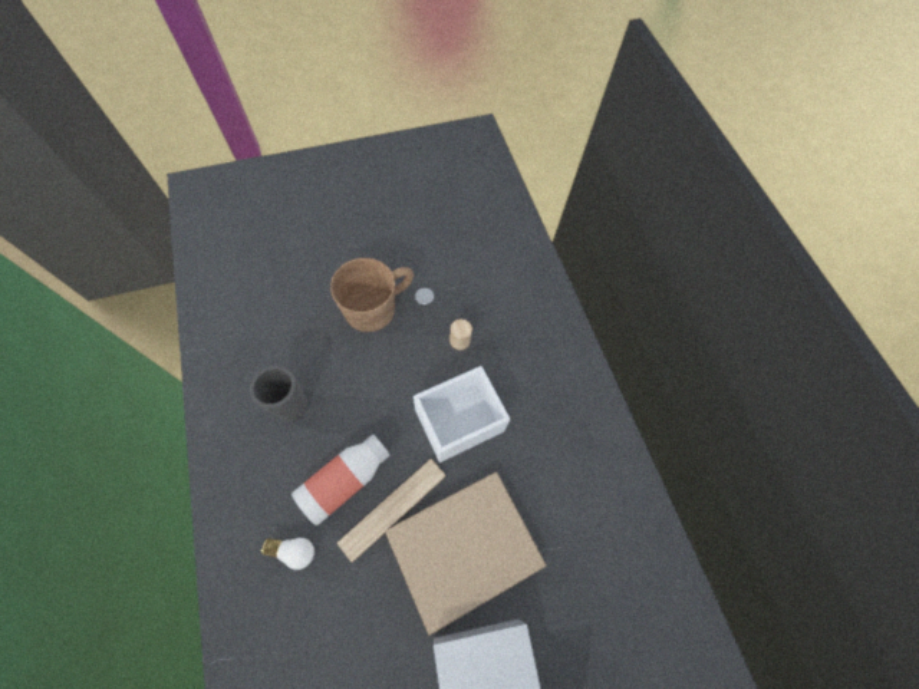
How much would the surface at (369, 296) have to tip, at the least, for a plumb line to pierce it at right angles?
0°
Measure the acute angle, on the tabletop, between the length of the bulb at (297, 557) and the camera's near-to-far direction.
84°
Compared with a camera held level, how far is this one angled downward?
65°
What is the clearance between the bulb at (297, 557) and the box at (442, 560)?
7 cm
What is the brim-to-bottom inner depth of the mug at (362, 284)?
6 cm
